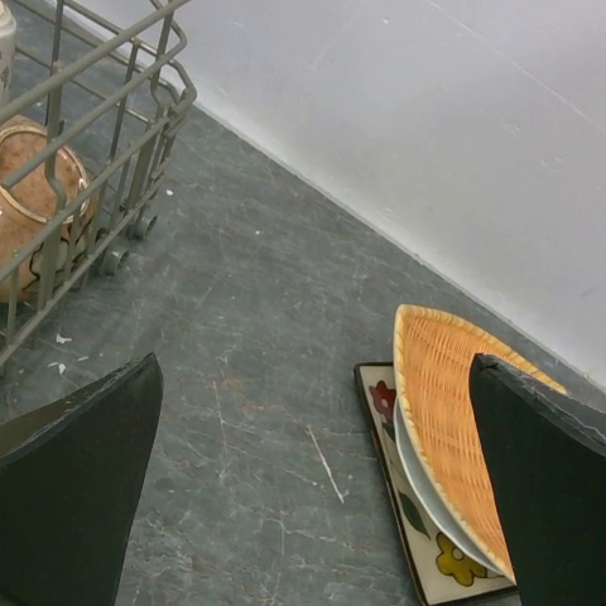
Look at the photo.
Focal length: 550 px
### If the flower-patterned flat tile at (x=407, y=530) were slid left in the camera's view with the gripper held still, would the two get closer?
yes

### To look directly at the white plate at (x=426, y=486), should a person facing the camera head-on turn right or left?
left

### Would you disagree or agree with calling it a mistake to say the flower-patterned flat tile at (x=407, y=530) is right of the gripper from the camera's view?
disagree

